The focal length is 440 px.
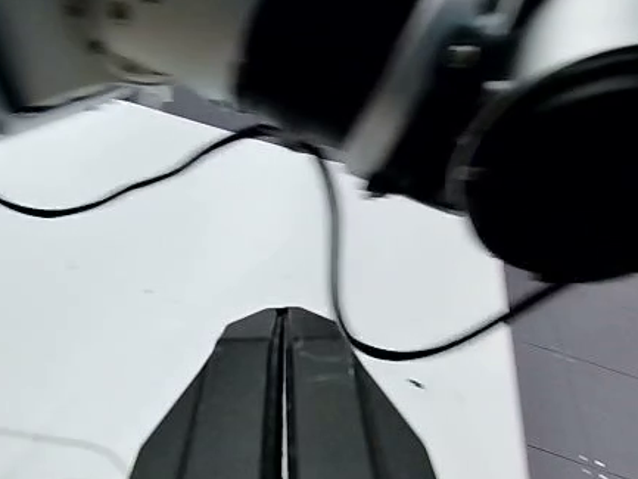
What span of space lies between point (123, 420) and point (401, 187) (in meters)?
0.23

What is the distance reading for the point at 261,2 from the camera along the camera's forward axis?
127 millimetres

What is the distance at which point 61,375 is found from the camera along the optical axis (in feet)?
0.91

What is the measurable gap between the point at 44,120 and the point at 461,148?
131 millimetres

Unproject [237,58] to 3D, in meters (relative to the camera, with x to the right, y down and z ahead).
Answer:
(-0.024, -0.052, 0.134)

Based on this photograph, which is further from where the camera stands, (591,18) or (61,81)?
(61,81)

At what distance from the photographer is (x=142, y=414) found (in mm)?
267

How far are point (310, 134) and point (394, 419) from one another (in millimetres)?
101

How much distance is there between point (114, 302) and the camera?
34.4 cm

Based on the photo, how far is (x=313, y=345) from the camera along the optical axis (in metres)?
0.08

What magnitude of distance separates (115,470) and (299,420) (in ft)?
0.76

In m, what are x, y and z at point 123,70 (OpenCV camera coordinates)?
(-0.063, -0.054, 0.146)

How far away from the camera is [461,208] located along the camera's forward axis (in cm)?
13.4

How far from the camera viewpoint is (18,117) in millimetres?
138

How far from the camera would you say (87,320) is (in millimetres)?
322

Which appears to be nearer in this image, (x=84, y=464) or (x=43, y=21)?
(x=43, y=21)

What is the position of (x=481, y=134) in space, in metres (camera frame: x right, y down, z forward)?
(0.040, -0.026, 0.121)

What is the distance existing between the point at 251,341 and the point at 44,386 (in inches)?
10.27

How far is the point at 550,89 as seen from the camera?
0.11 metres

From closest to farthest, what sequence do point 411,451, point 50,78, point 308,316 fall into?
point 411,451, point 308,316, point 50,78

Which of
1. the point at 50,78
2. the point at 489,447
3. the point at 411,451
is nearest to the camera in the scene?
the point at 411,451

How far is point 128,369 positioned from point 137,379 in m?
0.01

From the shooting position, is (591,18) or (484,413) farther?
(484,413)
